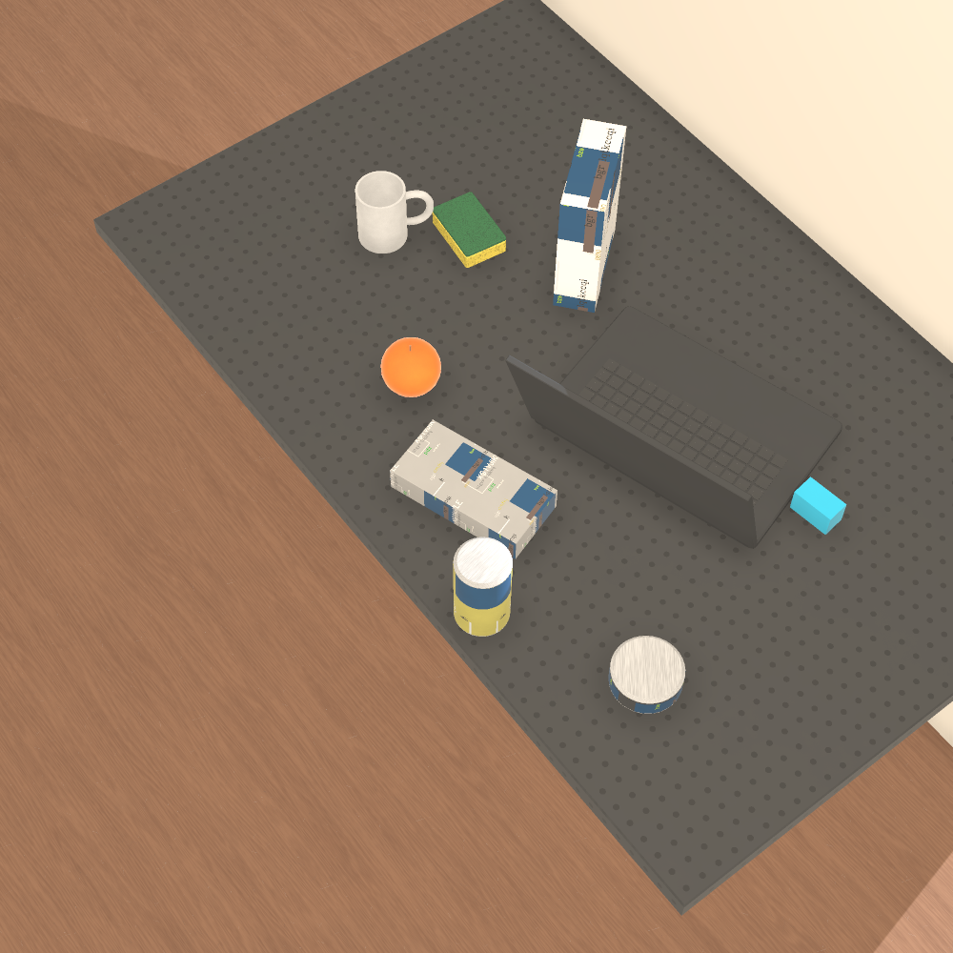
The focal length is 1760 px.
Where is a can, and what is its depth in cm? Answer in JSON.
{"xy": [646, 674], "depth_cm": 198.2}
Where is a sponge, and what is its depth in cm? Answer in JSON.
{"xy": [469, 230], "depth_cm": 234.1}
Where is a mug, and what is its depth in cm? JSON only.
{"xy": [386, 211], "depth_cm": 228.6}
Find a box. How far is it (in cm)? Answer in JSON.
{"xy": [473, 488], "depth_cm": 211.1}
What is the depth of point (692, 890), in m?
1.882
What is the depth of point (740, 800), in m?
1.938
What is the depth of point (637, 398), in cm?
221.4
